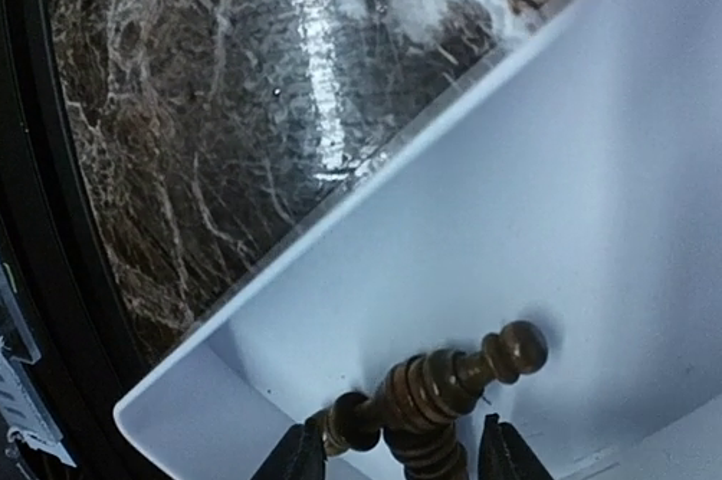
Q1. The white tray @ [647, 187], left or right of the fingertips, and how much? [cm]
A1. right by 4.6

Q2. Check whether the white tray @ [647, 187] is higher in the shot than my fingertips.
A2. yes

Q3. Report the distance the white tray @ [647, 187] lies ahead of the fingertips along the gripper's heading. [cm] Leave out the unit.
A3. 1.5

